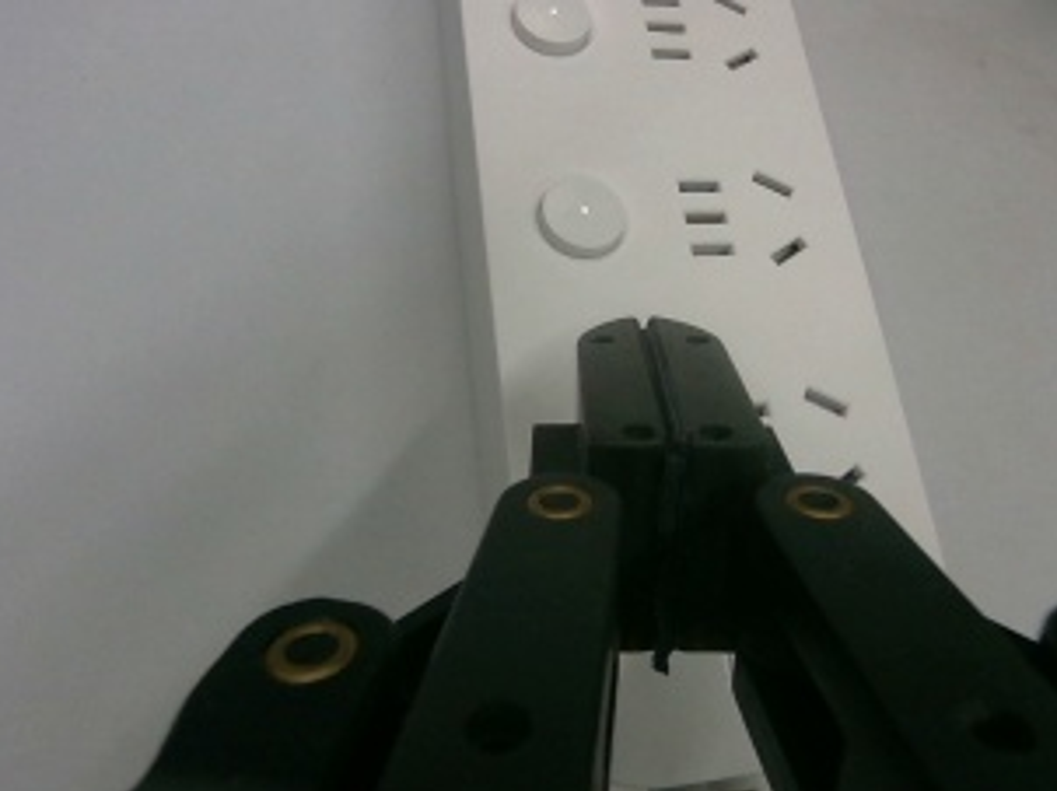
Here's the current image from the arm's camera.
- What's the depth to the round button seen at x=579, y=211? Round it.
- About 0.13 m
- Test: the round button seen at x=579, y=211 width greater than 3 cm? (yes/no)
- No
